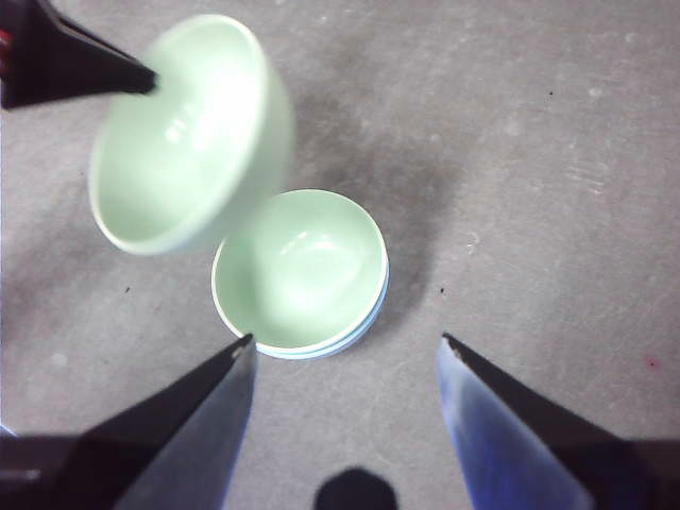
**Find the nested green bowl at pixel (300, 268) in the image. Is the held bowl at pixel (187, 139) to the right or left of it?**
Left

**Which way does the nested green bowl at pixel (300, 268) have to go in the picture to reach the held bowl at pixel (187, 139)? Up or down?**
Up

